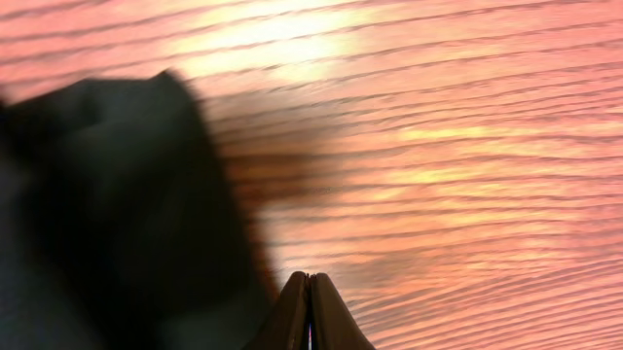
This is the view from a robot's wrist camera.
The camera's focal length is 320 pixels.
Question: Guess how far the point at (538, 327) is from the lens. [inches] Just the number.
Answer: 6.0

Question: Checking: how far is the point at (531, 233) from my camera right now? [inches] Just the number.
Answer: 5.7

Question: What's the distance from my viewpoint to the point at (208, 249)? [inches] Just the number.
Answer: 5.0

Question: Which is closer: the point at (121, 87), the point at (503, 197)?
Answer: point at (121, 87)

Question: Give the depth of the point at (360, 184) relative to the camera. [inches] Just the number.
Answer: 5.2

Question: What's the z-distance of the point at (568, 145) from the camera? [inches] Just the number.
Answer: 5.5

